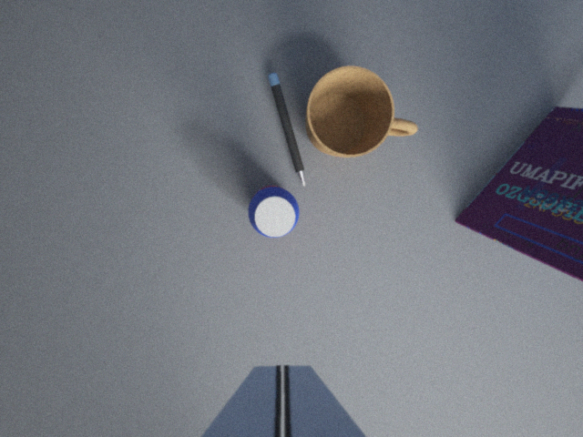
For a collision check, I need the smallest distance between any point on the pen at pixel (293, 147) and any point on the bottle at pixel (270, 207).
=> 1.9 cm
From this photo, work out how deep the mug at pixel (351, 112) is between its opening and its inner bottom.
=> 6.3 cm
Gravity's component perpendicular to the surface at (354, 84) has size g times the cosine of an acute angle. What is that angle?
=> 84 deg
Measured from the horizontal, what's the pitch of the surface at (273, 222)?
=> 0 deg
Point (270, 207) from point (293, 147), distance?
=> 12.6 cm
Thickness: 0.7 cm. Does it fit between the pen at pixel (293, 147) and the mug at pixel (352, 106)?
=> Yes
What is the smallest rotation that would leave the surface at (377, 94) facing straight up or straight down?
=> 85 deg
